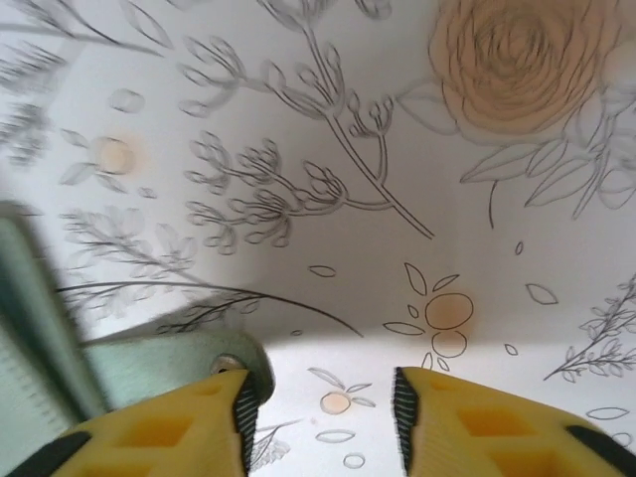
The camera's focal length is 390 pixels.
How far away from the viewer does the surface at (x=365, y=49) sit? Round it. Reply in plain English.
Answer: Relative to the camera, the surface at (x=365, y=49) sits at a depth of 0.08 meters.
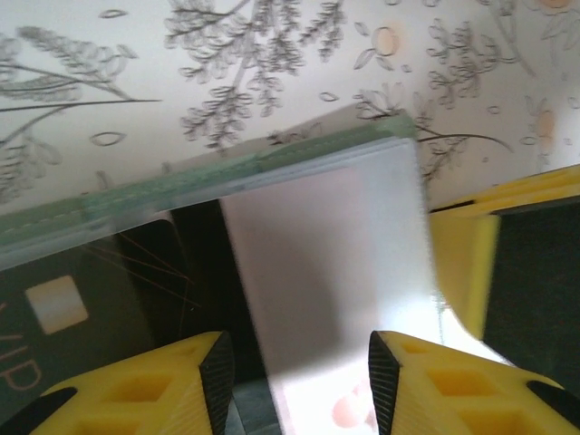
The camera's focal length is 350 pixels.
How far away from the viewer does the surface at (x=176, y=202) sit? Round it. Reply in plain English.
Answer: Relative to the camera, the surface at (x=176, y=202) sits at a depth of 0.08 meters.
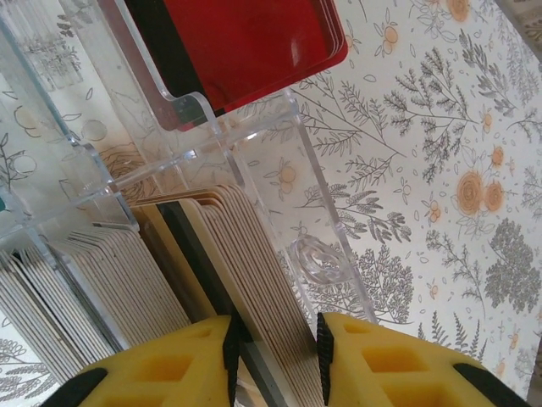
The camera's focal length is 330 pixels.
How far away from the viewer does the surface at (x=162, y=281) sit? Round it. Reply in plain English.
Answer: Relative to the camera, the surface at (x=162, y=281) sits at a depth of 0.09 meters.
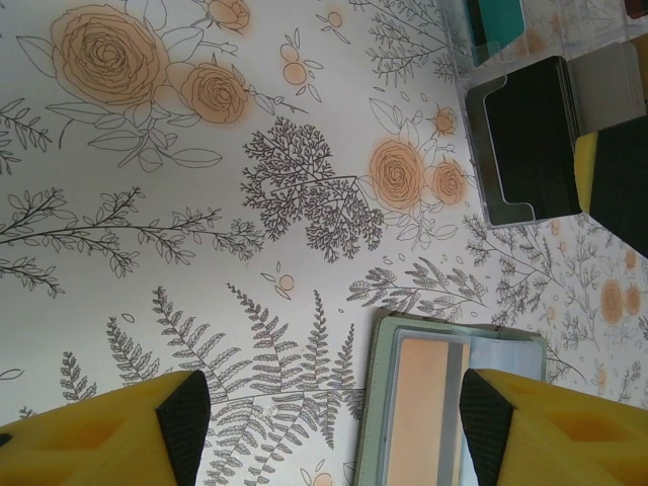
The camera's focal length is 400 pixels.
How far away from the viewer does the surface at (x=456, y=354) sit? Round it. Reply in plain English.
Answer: Relative to the camera, the surface at (x=456, y=354) sits at a depth of 0.23 meters.
